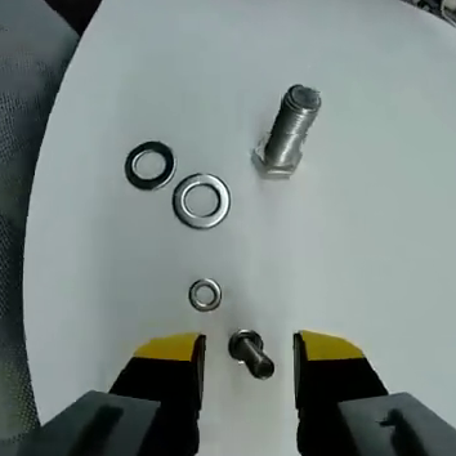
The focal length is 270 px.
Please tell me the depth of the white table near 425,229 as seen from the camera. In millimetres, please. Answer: 190 millimetres
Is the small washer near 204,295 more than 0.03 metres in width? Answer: no
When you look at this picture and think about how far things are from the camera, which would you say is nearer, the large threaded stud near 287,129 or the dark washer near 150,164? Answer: the large threaded stud
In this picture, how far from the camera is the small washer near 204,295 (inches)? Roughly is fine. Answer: 6 inches
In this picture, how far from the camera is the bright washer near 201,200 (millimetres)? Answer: 176 millimetres
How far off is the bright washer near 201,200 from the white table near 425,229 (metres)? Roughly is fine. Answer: 0.18 metres
